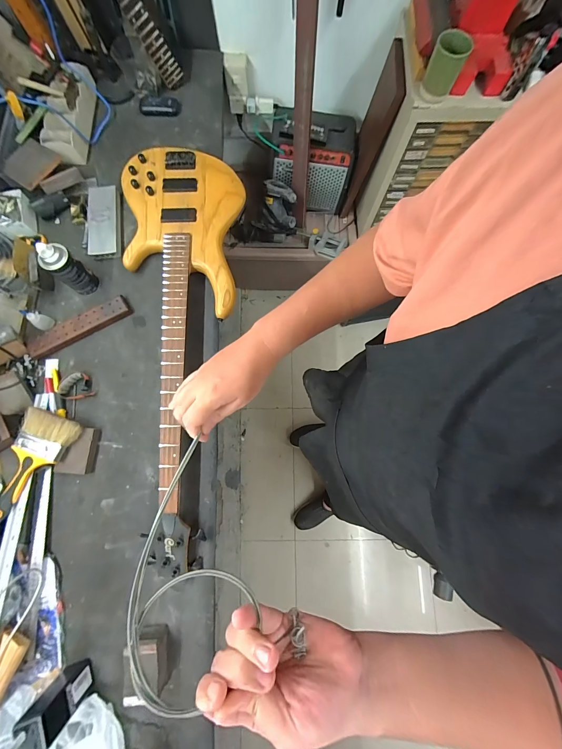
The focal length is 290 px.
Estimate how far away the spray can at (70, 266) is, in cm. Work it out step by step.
Endpoints: (35, 244), (97, 289)
Physical size ≈ 17.6 cm
Size in pixels = √((97 − 35)² + (289 − 244)²) = 77 px
Depth = focal length × physical size / size in pixels = 290 × 17.6 / 77 = 66.3 cm
